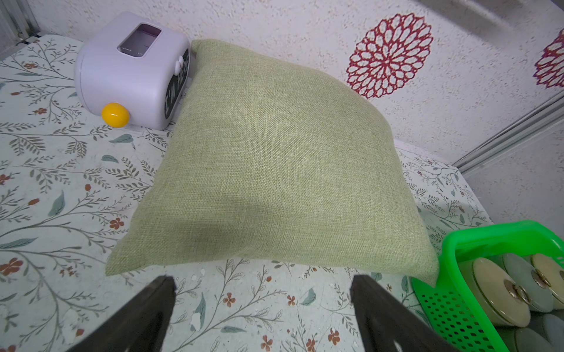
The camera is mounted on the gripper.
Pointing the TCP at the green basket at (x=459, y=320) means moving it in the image down.
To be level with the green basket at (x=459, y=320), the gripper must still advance 3 inches.
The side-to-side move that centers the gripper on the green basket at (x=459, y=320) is 10 inches right.
